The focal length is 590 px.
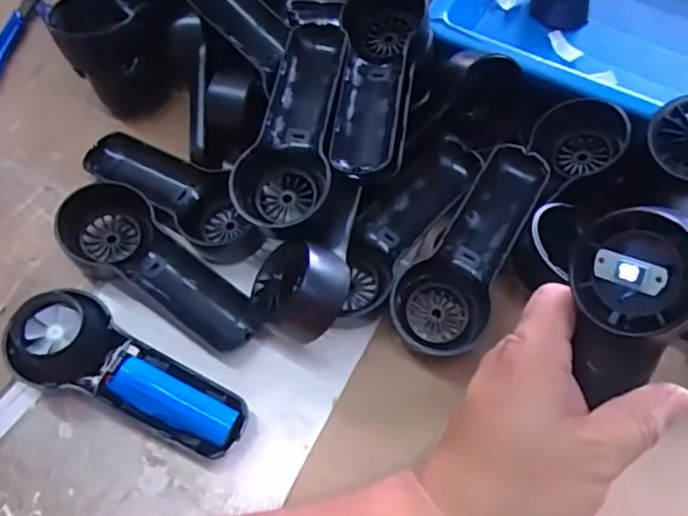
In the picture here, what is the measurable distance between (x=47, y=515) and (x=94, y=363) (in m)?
0.09

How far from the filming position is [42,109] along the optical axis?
479 mm

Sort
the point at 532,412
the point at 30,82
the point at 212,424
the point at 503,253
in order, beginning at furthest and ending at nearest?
the point at 30,82 → the point at 503,253 → the point at 212,424 → the point at 532,412

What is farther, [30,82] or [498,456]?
[30,82]

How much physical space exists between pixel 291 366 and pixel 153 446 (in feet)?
0.31

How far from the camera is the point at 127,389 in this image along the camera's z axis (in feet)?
1.11

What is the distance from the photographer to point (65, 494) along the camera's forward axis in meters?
0.34

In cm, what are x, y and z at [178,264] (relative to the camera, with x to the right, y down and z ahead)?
(-11.1, 0.4, 39.8)

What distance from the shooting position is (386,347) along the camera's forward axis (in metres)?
0.39

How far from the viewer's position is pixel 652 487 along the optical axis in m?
0.34

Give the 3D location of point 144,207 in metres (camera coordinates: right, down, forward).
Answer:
(-0.136, -0.034, 0.402)

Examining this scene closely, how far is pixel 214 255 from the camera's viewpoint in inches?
15.96

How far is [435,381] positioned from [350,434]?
62 mm

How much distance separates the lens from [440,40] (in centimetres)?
43.7

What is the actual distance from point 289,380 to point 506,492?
0.518 ft

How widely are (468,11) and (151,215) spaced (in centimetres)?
31.9

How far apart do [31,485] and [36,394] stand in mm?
57

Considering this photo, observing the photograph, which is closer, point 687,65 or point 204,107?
point 204,107

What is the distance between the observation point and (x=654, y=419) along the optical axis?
26.5 cm

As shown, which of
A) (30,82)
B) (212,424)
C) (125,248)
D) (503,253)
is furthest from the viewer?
(30,82)

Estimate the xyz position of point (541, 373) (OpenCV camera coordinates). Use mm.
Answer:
(89, 52, 269)

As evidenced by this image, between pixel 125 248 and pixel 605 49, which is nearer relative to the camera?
pixel 125 248

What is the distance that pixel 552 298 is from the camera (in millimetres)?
299
